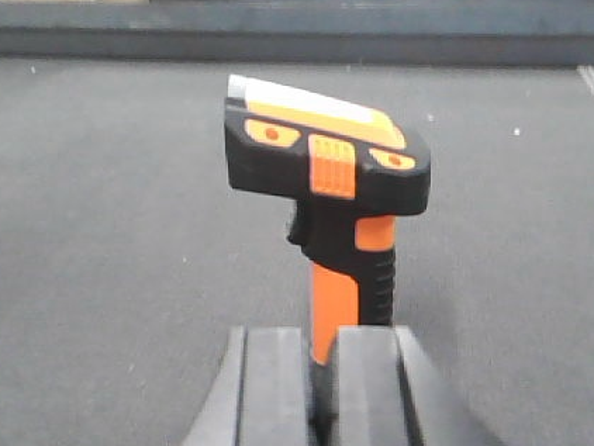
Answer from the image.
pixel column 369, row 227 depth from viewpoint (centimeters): 35
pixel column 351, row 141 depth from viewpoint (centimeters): 31
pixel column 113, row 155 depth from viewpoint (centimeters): 71
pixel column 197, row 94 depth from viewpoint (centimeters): 85
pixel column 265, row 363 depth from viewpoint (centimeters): 11
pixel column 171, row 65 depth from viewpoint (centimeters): 96
